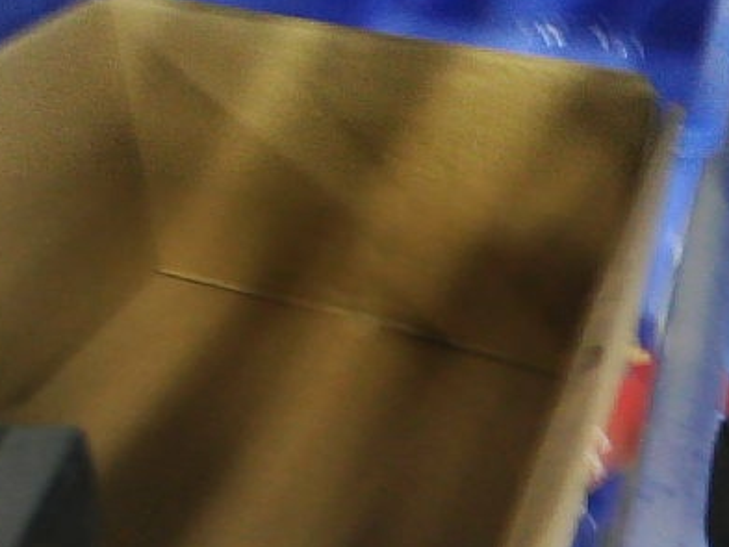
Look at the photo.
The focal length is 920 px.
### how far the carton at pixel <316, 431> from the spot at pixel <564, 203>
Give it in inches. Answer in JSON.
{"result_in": 7.2}

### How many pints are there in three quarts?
There are six pints in three quarts.

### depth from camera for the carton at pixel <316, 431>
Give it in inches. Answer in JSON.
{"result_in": 20.1}

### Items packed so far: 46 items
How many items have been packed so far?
46 items

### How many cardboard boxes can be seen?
Just one

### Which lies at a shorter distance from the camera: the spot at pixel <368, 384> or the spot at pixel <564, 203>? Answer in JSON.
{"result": "spot at pixel <564, 203>"}

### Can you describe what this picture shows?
It is a slightly blurry close view into a brown cardboard box, with bright blue material behind it and something red beside it on the right.

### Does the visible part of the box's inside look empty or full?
The part of the inside that can be seen looks empty.

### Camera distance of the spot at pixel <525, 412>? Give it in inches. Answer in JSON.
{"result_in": 20.3}

